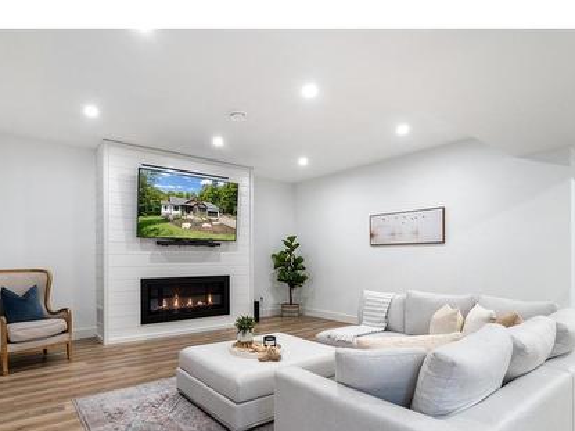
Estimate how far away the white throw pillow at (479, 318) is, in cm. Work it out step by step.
Opposite edges: (482, 306), (465, 334)
Real size ≈ 26.4 cm
Apparent size = sqrt((482 - 465)^2 + (334 - 306)^2) = 33 px
Focal length ≈ 350 px
Distance = focal length * real size / apparent size = 350 * 26.4 / 33 = 280.0 cm
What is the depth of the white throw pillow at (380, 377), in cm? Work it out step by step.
Opposite edges: (334, 376), (418, 376)
Real size ≈ 35.2 cm
Apparent size = 418 - 334 = 84 px
Distance = focal length * real size / apparent size = 350 * 35.2 / 84 = 146.7 cm
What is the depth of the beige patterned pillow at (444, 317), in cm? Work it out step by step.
Opposite edges: (430, 320), (463, 320)
Real size ≈ 29.1 cm
Apparent size = 463 - 430 = 33 px
Distance = focal length * real size / apparent size = 350 * 29.1 / 33 = 308.6 cm
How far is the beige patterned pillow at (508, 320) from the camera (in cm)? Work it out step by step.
Opposite edges: (494, 322), (522, 317)
Real size ≈ 19.0 cm
Apparent size = sqrt((522 - 494)^2 + (322 - 317)^2) = 28 px
Distance = focal length * real size / apparent size = 350 * 19.0 / 28 = 237.5 cm
